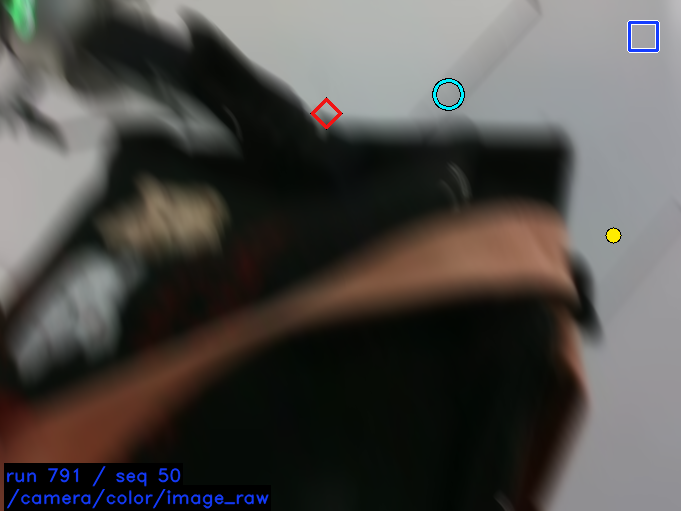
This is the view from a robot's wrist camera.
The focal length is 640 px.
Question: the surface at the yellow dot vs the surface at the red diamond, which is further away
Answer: It's the surface at the red diamond.

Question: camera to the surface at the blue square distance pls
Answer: Estimated at 777 millimeters.

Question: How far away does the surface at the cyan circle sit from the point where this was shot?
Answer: I'd estimate 795 millimeters.

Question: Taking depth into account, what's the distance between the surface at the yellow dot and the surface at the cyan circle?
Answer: Best guess: 275 millimeters.

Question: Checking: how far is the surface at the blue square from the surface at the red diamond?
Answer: Roughly 389 millimeters.

